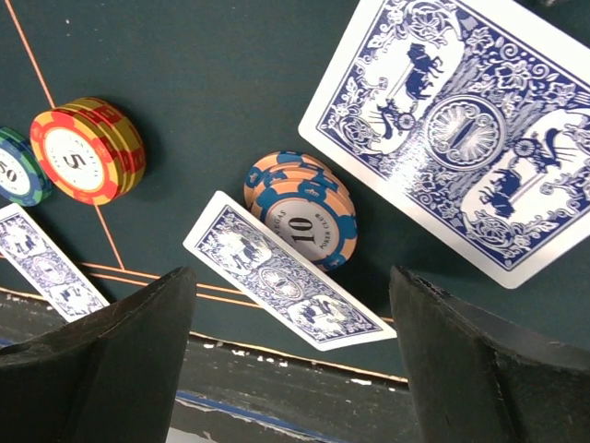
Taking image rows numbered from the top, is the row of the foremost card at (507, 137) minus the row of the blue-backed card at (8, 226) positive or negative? Negative
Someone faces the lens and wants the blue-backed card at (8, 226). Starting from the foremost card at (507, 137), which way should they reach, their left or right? Right
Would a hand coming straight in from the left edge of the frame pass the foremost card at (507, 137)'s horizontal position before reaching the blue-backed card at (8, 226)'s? No
